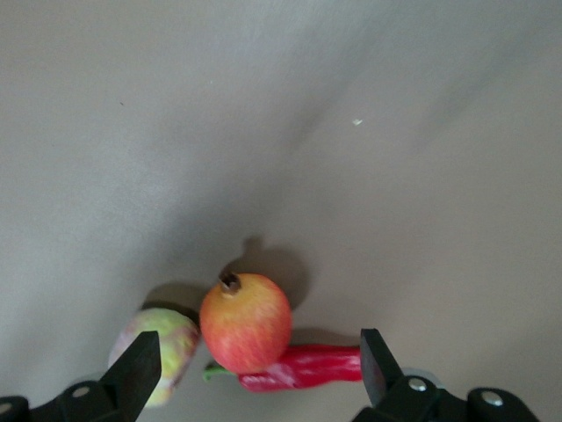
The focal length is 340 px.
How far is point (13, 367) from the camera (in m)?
0.331
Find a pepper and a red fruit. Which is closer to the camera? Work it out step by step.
Pepper: pixel (307, 365), depth ≈ 31.0 cm
Red fruit: pixel (244, 316), depth ≈ 26.2 cm
Depths: 26.2 < 31.0
Answer: red fruit
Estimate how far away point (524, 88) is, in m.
0.245
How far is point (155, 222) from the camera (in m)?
0.277
